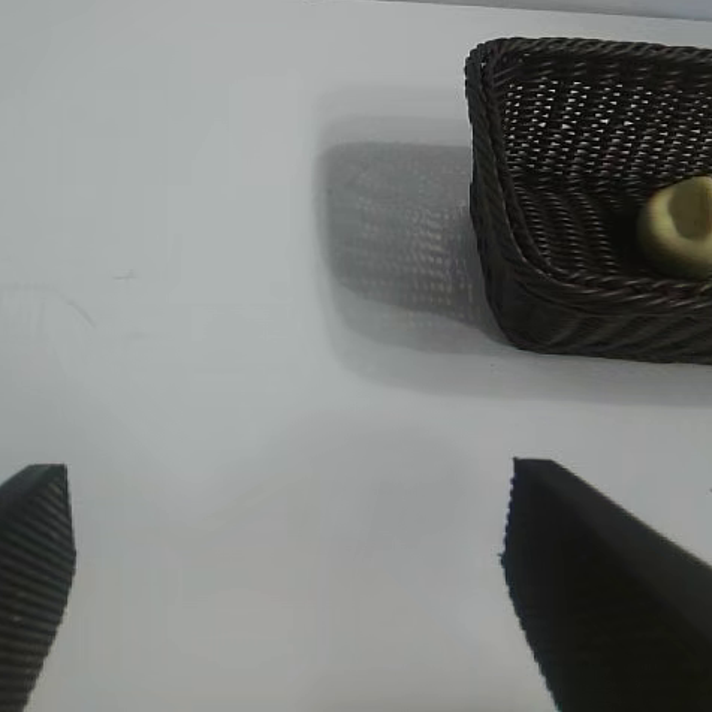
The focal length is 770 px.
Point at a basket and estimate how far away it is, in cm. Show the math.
Location: (584, 124)
Opposite edges: (615, 42), (615, 356)
Size in pixels = 356 - 42 = 314 px
Actual size: about 19.3 cm
Depth = focal length * actual size / size in pixels = 770 * 19.3 / 314 = 47.3 cm
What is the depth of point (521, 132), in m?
0.499
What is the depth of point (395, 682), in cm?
33.1
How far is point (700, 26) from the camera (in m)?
0.681
